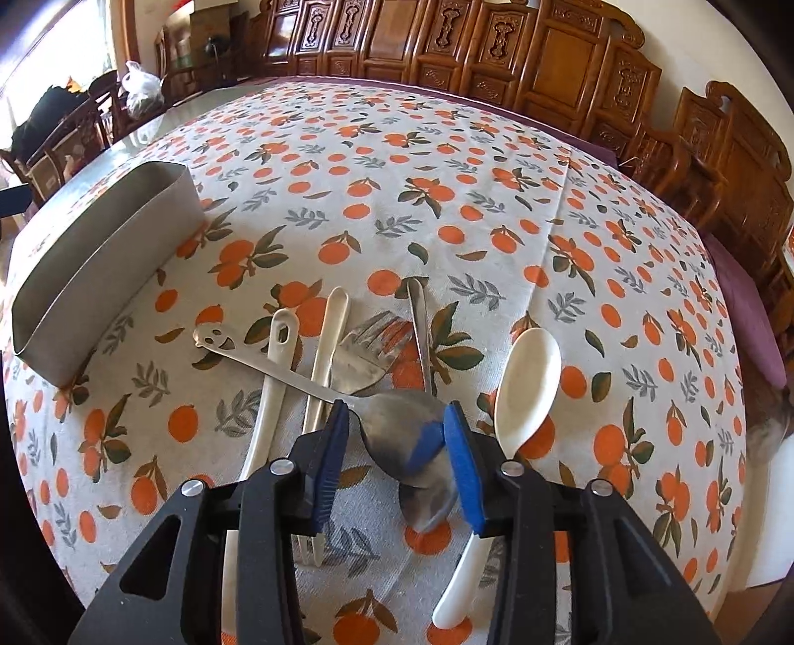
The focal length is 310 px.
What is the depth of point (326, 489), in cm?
7.9
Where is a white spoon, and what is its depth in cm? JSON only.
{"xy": [530, 379], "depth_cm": 14.7}
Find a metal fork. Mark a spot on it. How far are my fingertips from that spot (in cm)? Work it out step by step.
Where the fingertips would meet: at (397, 419), depth ≈ 12.9 cm
Metal fork: at (365, 354), depth ≈ 15.4 cm
Forward = object depth - fingertip depth = 15.4 - 12.9 = 2.5 cm
Right of the fingertips ≈ -1.6 cm
Down from the fingertips ≈ -2.6 cm
Distance = √(forward² + right² + down²) = √(2.5² + (-1.6)² + (-2.6)²) = 3.9 cm
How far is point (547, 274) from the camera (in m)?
0.21
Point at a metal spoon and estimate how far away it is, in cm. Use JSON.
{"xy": [401, 421], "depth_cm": 13.0}
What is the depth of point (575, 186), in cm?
30.3
